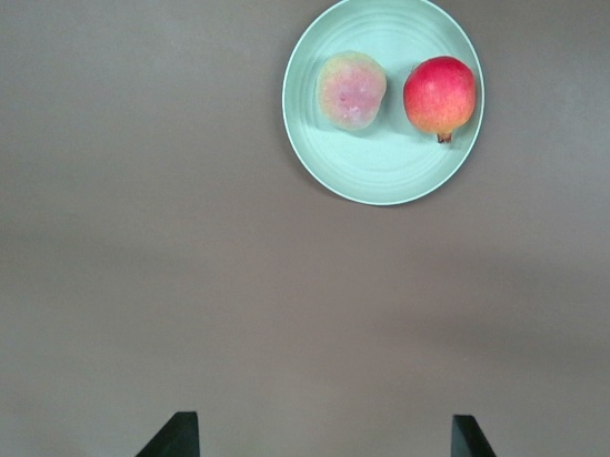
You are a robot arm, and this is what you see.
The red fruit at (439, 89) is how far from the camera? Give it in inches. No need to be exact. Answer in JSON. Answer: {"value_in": 17}
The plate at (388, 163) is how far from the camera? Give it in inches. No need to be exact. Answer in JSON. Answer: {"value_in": 20}
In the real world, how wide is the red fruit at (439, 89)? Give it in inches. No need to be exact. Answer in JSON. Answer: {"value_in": 3}
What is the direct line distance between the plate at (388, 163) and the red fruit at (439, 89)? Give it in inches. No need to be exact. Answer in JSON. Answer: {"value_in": 4}
